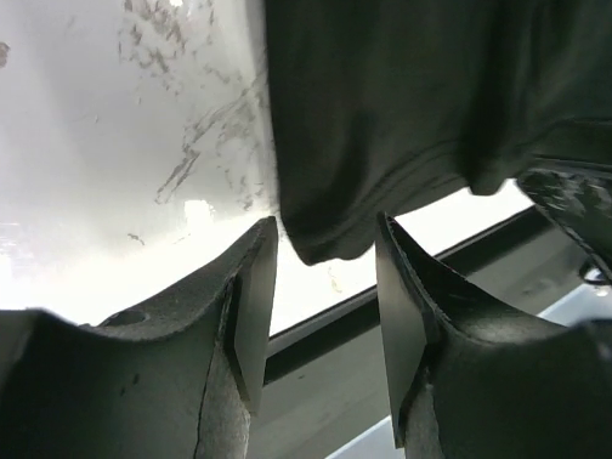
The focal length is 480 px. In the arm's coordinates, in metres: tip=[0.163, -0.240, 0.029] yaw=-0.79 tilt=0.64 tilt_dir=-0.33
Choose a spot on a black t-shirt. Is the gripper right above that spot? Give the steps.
Black t-shirt: at (452, 15)
Spot straight below the gripper: (291, 196)
Error right in the image: about 0.062 m
Error up in the image: about 0.053 m
Image right, in the arm's axes = (cos(yaw), sin(yaw)) = (cos(-0.79), sin(-0.79)) = (0.704, -0.710)
Image up, in the arm's axes = (-sin(yaw), cos(yaw)) = (0.710, 0.704)
Move = error right * image right + error up * image up = 0.062 * (0.704, -0.710) + 0.053 * (0.710, 0.704) = (0.081, -0.007) m
New position = tip + move = (0.163, -0.240) + (0.081, -0.007) = (0.244, -0.247) m
Length of the move = sqrt(0.081^2 + (-0.007)^2) = 0.081 m
Lined up (within 0.02 m)? 0.081 >= 0.02, so no
